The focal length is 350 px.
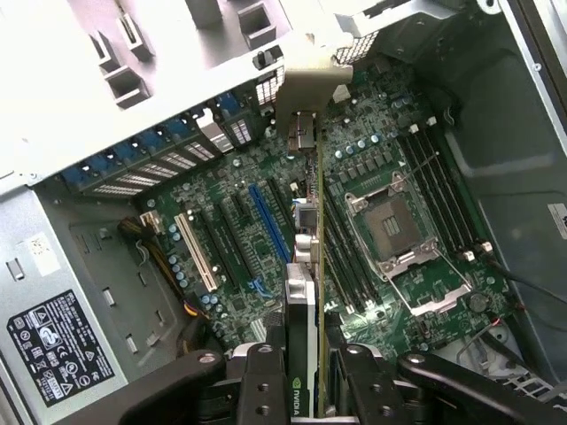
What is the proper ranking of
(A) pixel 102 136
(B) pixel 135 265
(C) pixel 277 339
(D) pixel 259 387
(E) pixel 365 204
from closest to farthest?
(D) pixel 259 387
(C) pixel 277 339
(A) pixel 102 136
(B) pixel 135 265
(E) pixel 365 204

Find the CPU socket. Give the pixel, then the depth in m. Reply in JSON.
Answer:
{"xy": [394, 226], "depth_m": 0.373}

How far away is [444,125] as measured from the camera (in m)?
0.366

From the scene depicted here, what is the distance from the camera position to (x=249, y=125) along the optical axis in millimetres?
301

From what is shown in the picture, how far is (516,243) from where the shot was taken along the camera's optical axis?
1.102 ft

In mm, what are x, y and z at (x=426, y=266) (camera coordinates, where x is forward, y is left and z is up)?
(375, -155, -54)

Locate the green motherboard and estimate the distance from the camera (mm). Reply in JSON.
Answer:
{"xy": [231, 204], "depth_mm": 372}

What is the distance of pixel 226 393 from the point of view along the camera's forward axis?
9.6 cm

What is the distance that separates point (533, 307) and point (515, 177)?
0.149 metres

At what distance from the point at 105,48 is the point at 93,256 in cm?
23.3

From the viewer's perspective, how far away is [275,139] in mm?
371

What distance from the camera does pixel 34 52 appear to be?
387mm

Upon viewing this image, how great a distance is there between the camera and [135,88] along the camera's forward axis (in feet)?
1.223

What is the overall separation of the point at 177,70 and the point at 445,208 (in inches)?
12.94

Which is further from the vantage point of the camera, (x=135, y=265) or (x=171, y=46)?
(x=171, y=46)

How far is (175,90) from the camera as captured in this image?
0.720ft

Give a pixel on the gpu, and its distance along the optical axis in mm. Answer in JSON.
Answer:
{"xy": [301, 310], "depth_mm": 132}

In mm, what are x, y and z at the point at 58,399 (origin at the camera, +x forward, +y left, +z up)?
(230, 150, -122)

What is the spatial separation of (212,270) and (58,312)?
6.26 inches

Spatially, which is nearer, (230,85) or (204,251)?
(230,85)
